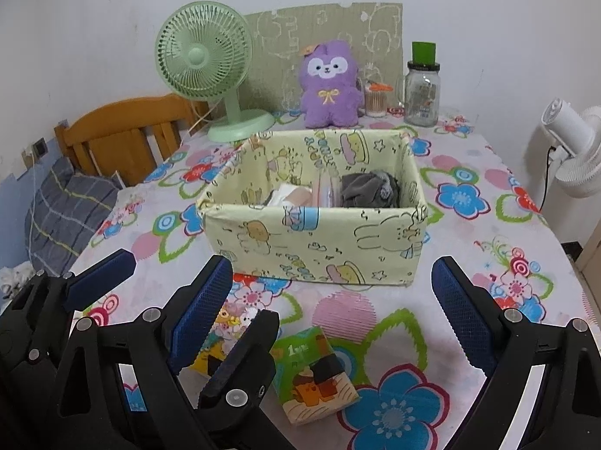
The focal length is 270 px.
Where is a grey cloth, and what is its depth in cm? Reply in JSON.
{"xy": [375, 188], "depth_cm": 25.8}
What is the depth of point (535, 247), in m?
0.251
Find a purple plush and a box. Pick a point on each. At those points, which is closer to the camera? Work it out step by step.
Purple plush: at (332, 98), depth ≈ 55.1 cm
Box: at (339, 245), depth ≈ 21.0 cm
Depths: 21.0 < 55.1
Closer to the camera: box
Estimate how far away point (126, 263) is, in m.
0.123
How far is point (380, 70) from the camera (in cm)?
63.2
